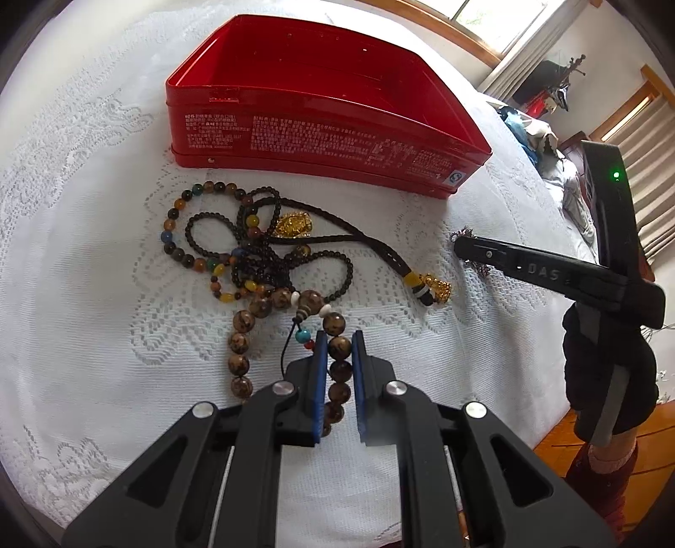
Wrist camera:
Question: depth of the gold charm at [437, 289]
Answer: 17.8 cm

Question: Verify: point [188, 199] has smaller depth from the camera than point [528, 354].
Answer: yes

Question: how far point [528, 354] from the gold charm at [437, 289]
Answer: 13.2 cm

Question: Am I right that point [178, 152] is closer to the camera than point [138, 328], or not?
Answer: no

Question: is point [262, 111] closer than 25 cm to the camera
Answer: yes

Question: Which is farther from the spot the photo was taken from, point [231, 404] or point [271, 151]?
Answer: point [271, 151]

